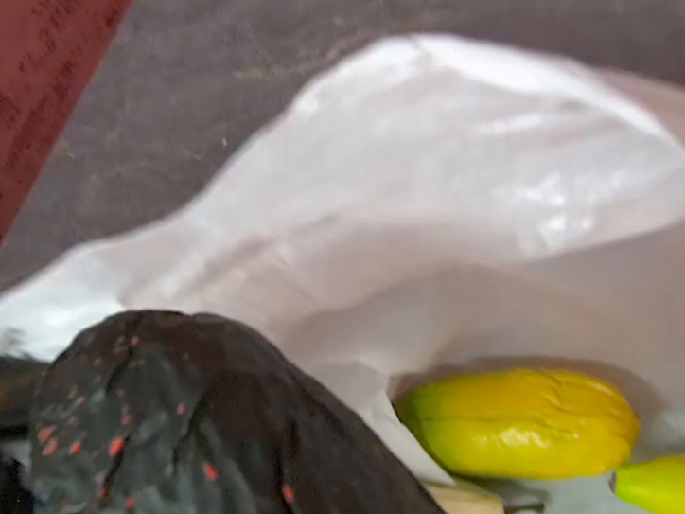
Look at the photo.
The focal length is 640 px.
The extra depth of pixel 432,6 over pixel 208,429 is 0.414 m.
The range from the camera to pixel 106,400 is 0.080 m.
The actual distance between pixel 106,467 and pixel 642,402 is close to 0.294 m.
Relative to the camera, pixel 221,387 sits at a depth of 0.079 m.
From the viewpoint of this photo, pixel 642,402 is 0.312 m away.
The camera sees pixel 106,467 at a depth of 0.074 m.
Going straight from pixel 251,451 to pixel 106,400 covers 0.021 m.
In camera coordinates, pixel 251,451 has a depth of 0.073 m.
